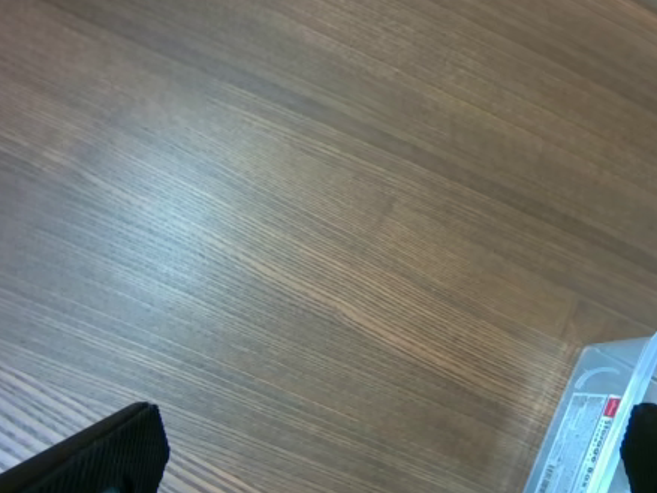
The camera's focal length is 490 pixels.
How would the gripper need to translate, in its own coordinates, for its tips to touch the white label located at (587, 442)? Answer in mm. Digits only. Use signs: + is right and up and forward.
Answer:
+115, -157, +142
